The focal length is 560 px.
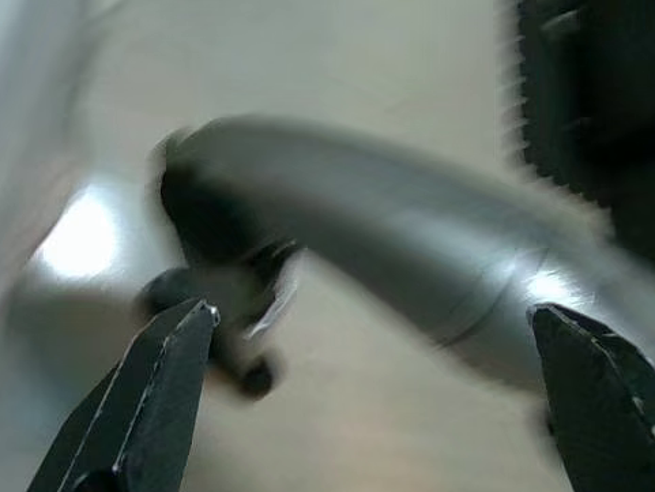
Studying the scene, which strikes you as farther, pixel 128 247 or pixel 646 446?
pixel 128 247

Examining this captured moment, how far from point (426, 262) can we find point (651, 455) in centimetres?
19.7

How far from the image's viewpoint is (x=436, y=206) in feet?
0.90

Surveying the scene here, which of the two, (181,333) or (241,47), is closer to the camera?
(181,333)

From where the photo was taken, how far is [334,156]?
30.5cm

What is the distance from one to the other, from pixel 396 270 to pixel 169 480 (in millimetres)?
204

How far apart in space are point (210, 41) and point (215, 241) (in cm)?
51.4

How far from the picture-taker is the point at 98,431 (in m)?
0.07

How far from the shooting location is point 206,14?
2.641 ft

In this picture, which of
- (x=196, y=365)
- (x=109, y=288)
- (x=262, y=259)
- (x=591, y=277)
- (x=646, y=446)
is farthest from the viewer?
(x=109, y=288)

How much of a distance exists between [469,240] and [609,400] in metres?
0.18

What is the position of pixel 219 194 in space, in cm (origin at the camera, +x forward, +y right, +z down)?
(34.4, -6.7, -3.2)

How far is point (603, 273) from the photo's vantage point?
0.26 metres

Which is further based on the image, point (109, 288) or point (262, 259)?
point (109, 288)

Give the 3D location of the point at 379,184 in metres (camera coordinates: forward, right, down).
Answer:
(0.287, 0.027, -0.032)

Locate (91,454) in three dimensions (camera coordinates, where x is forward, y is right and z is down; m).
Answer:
(0.070, -0.030, 0.026)

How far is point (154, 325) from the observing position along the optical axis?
9.6 centimetres

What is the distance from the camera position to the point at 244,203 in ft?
1.09

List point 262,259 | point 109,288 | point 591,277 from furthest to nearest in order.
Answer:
1. point 109,288
2. point 262,259
3. point 591,277

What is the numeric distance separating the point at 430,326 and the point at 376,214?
63 millimetres

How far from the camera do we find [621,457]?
0.266 feet

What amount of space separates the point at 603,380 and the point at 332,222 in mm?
211

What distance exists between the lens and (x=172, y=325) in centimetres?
9.5
